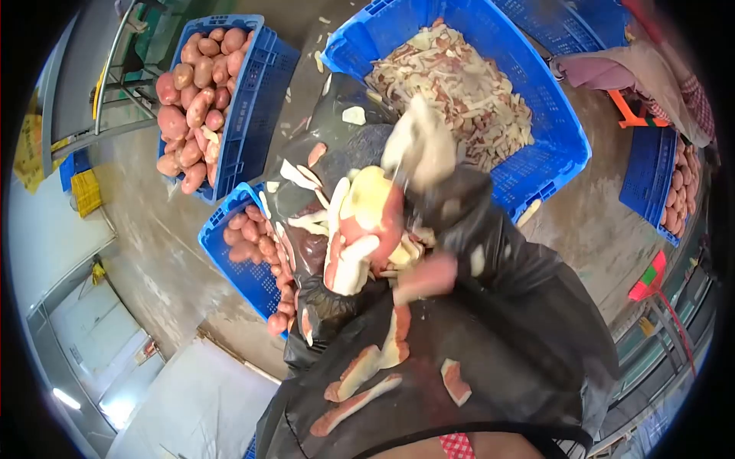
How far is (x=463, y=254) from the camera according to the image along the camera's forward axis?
0.280 metres

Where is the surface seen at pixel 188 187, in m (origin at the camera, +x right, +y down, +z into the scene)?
(-0.550, -0.116, 0.553)

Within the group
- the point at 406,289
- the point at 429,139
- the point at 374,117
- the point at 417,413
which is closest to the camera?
the point at 417,413

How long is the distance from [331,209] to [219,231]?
65.1 cm

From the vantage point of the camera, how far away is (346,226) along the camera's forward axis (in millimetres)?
301

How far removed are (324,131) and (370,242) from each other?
173 millimetres

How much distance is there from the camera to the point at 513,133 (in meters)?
0.616

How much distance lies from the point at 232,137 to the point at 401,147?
1.795 feet

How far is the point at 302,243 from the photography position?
0.402 metres

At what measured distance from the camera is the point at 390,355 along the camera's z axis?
21.3 cm

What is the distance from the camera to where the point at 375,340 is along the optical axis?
0.243m

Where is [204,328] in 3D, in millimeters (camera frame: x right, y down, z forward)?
(-1503, 947, 1594)

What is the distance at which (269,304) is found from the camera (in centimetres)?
82.6

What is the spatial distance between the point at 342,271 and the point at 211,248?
0.694 m

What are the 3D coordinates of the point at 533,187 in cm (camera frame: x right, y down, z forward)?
(38.8, -9.0, 45.0)

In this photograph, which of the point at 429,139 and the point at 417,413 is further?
the point at 429,139

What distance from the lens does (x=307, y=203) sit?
0.406 meters

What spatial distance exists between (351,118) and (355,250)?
0.184m

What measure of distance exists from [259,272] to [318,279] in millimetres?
647

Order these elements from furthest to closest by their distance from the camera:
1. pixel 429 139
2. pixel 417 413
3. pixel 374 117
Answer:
pixel 374 117 > pixel 429 139 > pixel 417 413

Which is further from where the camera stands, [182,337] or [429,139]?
[182,337]

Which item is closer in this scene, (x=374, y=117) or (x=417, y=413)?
(x=417, y=413)

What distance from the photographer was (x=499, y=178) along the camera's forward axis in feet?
2.009
